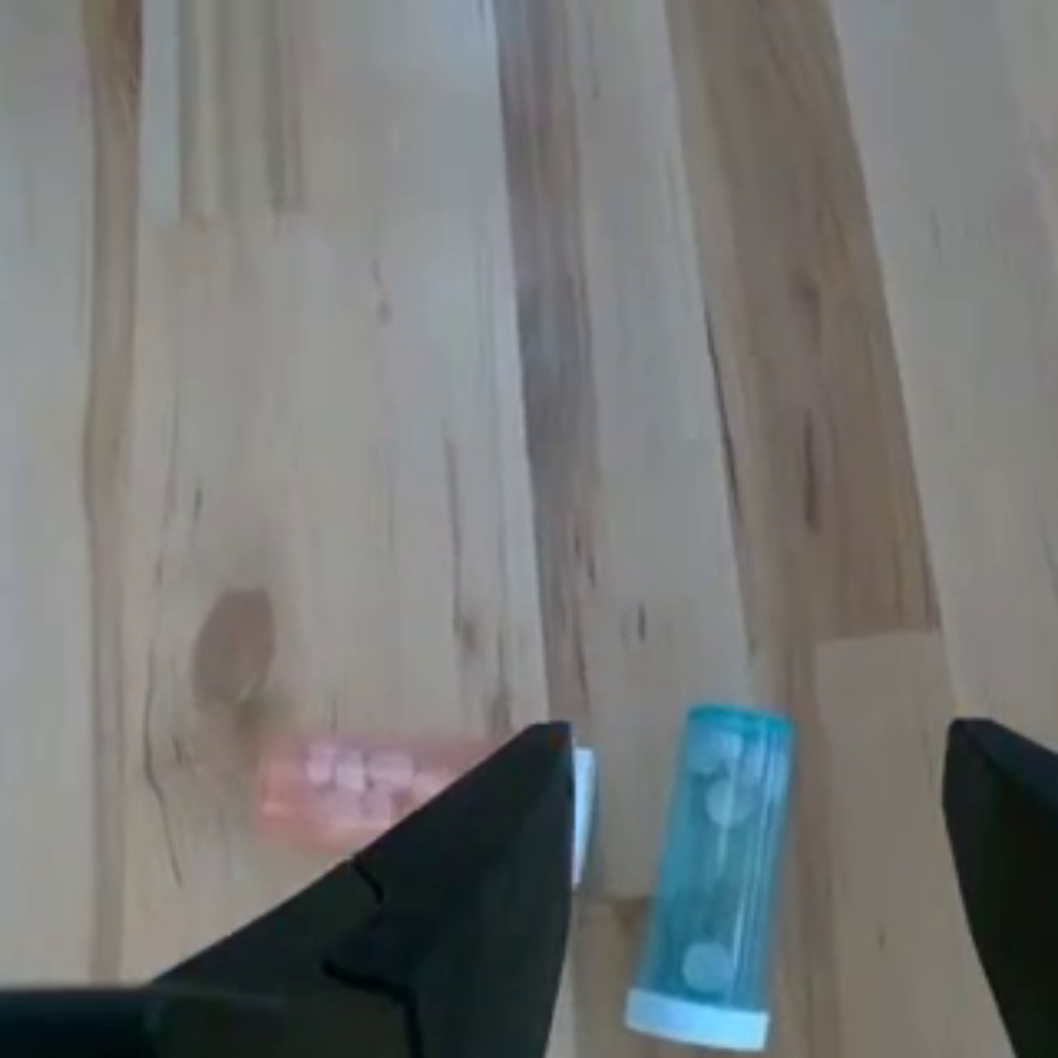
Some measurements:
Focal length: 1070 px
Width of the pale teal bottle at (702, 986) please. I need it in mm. 23mm
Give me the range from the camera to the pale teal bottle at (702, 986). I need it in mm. 197mm
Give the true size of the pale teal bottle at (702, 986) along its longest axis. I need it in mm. 63mm
